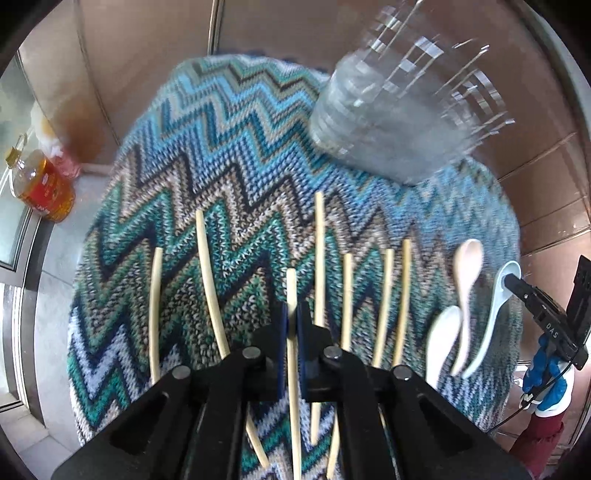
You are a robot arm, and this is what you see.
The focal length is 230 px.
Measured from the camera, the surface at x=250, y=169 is seventeen centimetres away.
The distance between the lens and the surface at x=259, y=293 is fifteen centimetres.
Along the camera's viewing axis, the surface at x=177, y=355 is twelve centimetres out.
